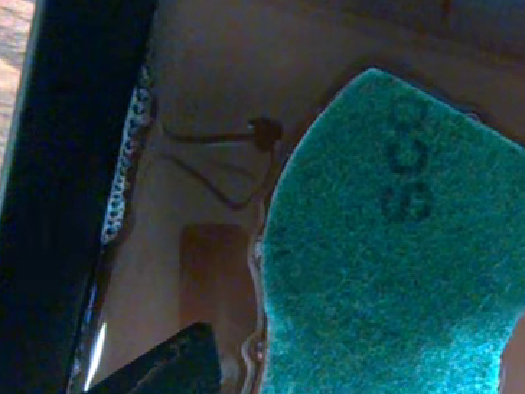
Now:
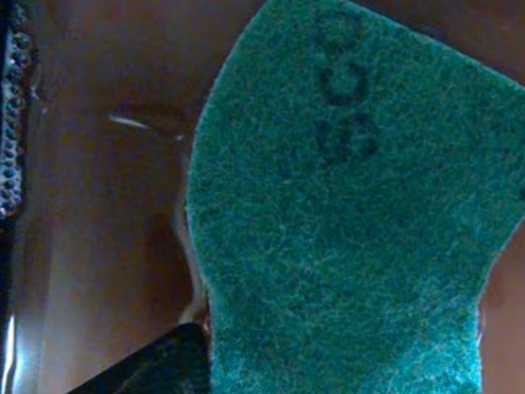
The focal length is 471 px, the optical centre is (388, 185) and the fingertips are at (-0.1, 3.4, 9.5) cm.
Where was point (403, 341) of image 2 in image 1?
[434, 380]
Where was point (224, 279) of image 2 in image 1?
[286, 310]
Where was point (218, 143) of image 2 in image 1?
[297, 196]
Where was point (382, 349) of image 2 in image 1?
[416, 386]
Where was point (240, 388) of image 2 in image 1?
out of view
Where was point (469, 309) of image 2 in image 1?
[493, 357]
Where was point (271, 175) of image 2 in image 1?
[339, 226]
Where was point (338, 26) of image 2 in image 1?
[408, 110]
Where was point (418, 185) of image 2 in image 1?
[462, 246]
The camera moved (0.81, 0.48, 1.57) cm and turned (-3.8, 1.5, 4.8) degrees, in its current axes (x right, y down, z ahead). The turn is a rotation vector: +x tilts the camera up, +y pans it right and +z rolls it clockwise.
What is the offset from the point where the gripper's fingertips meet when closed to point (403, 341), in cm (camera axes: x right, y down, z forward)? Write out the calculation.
In image 1: (434, 380)
Lens distortion: small
Corrected for the turn = (434, 380) rotated by (3.8, -1.5, -4.8) degrees = (435, 340)
Shift in x = 435 - 403 = 32 px
Pixels from centre = 435 - 388 = 47 px
Depth = (focal length * move right - pixels from centre * move ahead) / shift = (471 * 0.81 - 47 * 1.57) / 32 = (381.51 - 73.79) / 32 = 307.72 / 32 = 9.6 cm
Right of the camera = (x - centre x) * depth / focal length = (403 - 388) * 9.6 / 471 = 0.3 cm
Down from the camera = (y - centre y) * depth / focal length = (341 - 185) * 9.6 / 471 = 3.2 cm
From the fingertips = (right, down, depth) - fingertips = (0.3, 3.2, 9.6) - (-0.1, 3.4, 9.5) = (0.4, -0.2, 0.1) cm
Would the fingertips close on that exact spot? yes
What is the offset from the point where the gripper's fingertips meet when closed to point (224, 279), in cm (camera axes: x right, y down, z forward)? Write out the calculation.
In image 1: (286, 310)
Lens distortion: small
Corrected for the turn = (286, 310) rotated by (3.8, -1.5, -4.8) degrees = (284, 286)
Shift in x = 284 - 224 = 60 px
Pixels from centre = 284 - 388 = -104 px
Depth = (focal length * move right - pixels from centre * move ahead) / shift = (471 * 0.81 - (-104) * 1.57) / 60 = (381.51 - (-163.28)) / 60 = 544.79 / 60 = 9.1 cm
Right of the camera = (x - centre x) * depth / focal length = (224 - 388) * 9.1 / 471 = -3.2 cm
Down from the camera = (y - centre y) * depth / focal length = (279 - 185) * 9.1 / 471 = 1.8 cm
From the fingertips = (right, down, depth) - fingertips = (-3.2, 1.8, 9.1) - (-0.1, 3.4, 9.5) = (-3.1, -1.6, -0.4) cm
Would the fingertips close on that exact spot? maybe
